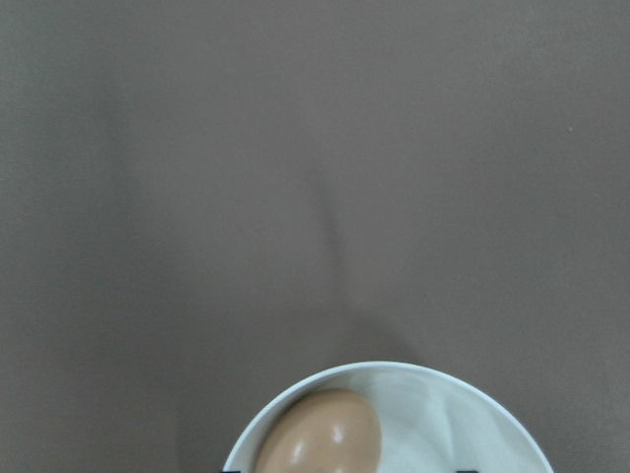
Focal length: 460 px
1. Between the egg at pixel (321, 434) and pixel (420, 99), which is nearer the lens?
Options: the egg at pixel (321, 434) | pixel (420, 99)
the egg at pixel (321, 434)
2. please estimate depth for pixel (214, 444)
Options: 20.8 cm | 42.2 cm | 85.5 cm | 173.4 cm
20.8 cm
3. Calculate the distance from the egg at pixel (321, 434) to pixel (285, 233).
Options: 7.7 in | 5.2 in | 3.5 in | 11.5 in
3.5 in
